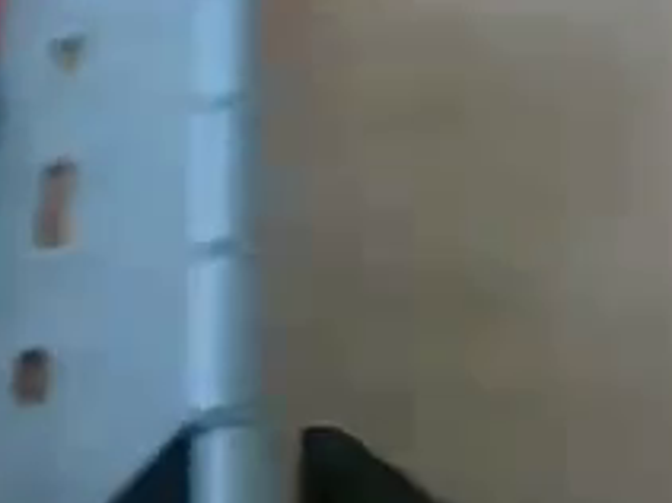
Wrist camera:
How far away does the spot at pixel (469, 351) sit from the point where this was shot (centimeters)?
about 13.0 centimeters
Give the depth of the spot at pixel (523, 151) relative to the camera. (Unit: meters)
about 0.146 meters
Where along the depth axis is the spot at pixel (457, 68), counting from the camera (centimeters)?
about 15.2 centimeters
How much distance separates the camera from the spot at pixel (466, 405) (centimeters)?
about 12.7 centimeters
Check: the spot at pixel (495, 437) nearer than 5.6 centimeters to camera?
no
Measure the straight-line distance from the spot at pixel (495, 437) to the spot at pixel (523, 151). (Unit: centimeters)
about 4.1 centimeters
